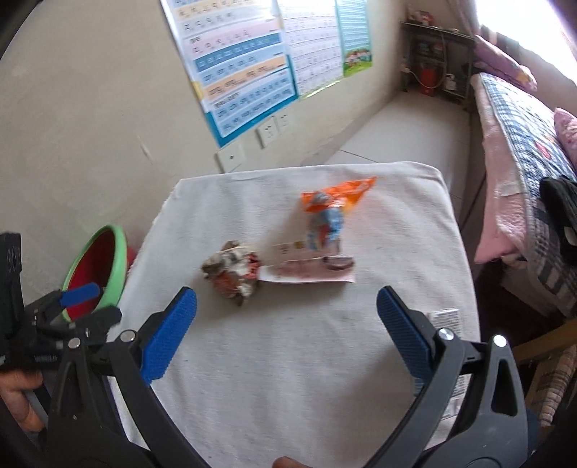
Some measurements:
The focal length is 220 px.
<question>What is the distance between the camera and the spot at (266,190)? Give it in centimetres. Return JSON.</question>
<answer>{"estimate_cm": 37.9}</answer>
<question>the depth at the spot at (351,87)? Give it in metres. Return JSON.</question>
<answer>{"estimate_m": 1.003}</answer>
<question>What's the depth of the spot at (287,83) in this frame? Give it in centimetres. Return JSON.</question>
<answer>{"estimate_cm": 69.7}</answer>
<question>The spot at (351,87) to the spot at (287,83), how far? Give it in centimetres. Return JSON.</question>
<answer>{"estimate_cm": 51.5}</answer>
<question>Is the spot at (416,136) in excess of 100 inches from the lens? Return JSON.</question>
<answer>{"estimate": false}</answer>
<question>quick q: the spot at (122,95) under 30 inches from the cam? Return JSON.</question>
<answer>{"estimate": true}</answer>
